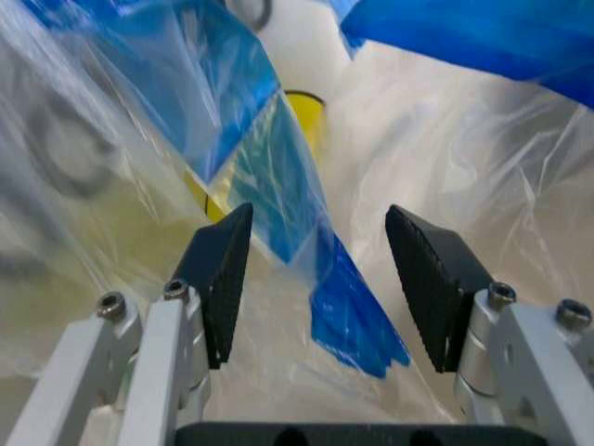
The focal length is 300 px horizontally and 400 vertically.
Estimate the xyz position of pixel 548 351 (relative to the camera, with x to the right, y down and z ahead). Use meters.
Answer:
(0.055, 0.020, 0.065)

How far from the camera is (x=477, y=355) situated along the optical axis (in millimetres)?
84

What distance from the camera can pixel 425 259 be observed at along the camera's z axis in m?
0.105

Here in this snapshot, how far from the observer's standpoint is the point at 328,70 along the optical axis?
0.736ft

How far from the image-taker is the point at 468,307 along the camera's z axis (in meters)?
0.086

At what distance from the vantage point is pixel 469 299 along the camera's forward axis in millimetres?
85

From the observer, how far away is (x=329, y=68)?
225 mm

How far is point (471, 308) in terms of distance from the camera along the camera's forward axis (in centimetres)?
8.6

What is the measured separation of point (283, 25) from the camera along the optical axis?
189 mm

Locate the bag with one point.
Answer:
(277,186)
